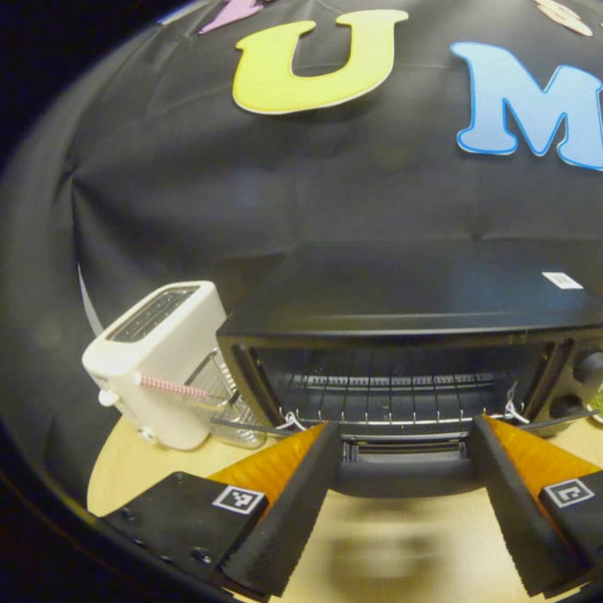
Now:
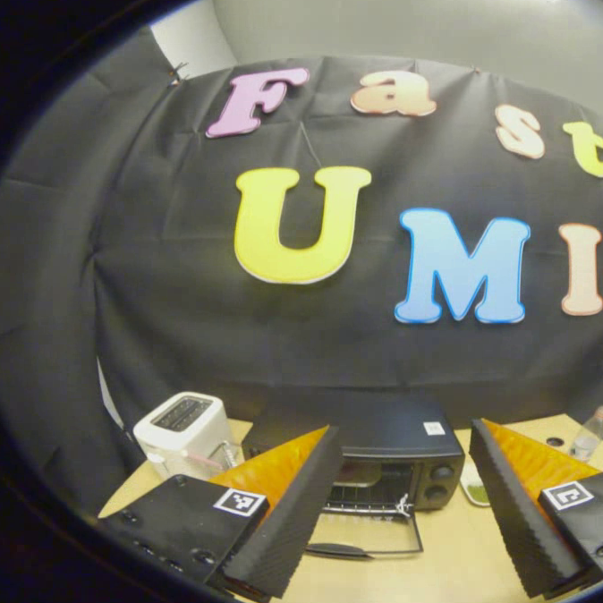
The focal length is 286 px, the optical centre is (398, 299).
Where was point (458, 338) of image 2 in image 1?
[540, 181]
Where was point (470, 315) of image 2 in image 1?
[552, 153]
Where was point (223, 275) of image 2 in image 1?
[218, 128]
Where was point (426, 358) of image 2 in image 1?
[503, 208]
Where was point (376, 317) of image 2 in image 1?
[431, 149]
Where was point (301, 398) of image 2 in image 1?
[333, 257]
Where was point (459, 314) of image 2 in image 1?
[539, 149]
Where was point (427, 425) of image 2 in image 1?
[549, 276]
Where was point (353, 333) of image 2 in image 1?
[403, 171]
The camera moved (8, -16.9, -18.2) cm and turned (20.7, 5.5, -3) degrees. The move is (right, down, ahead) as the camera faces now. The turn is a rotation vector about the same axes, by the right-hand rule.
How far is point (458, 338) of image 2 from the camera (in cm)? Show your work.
Match in image 1: (540, 181)
Lens distortion: too large to triangulate
Depth by eye ≈ 72.1 cm
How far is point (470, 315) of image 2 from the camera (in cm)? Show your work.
Match in image 1: (552, 153)
Lens distortion: too large to triangulate
Depth by eye ≈ 71.7 cm
